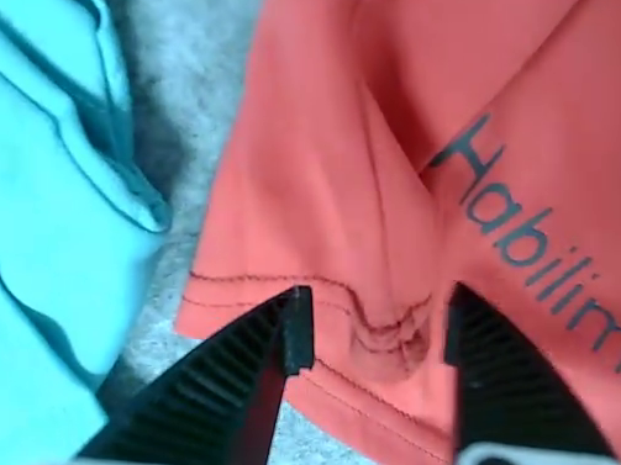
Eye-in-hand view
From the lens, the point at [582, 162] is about 0.129 m away.
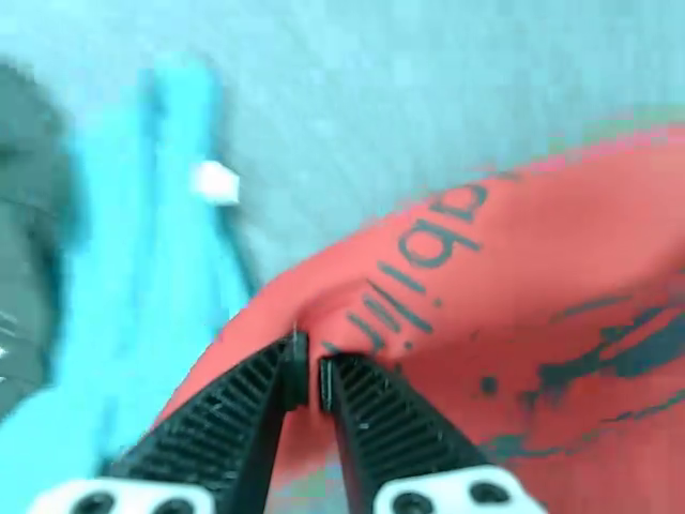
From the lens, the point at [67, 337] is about 0.238 m away.
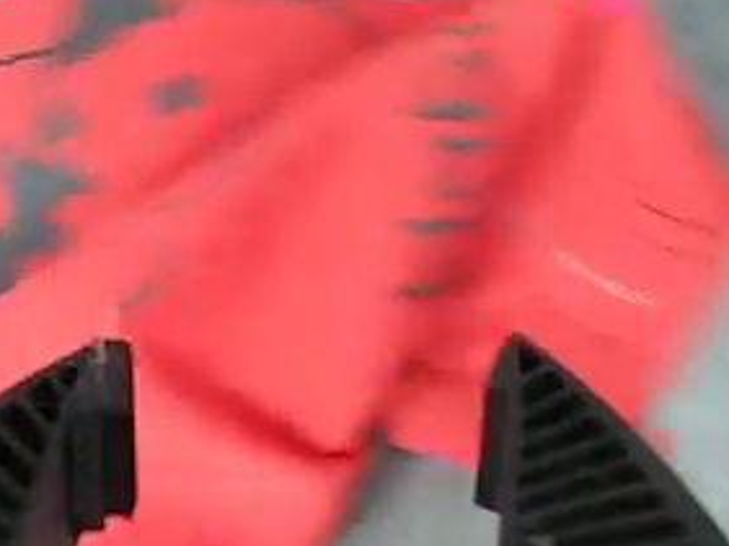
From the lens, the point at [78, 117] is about 0.273 m away.
